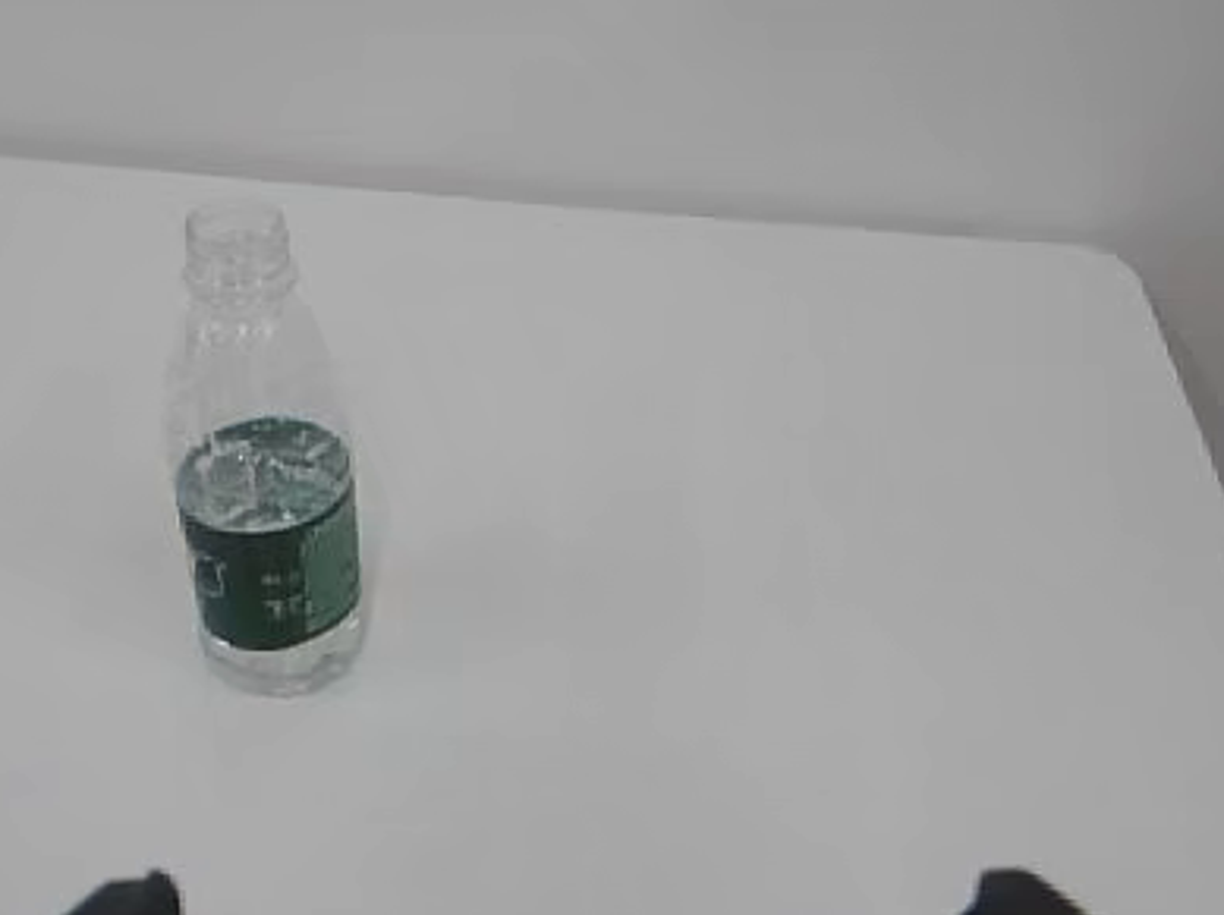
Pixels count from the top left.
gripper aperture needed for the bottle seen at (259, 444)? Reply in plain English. Just about 5.3 cm.
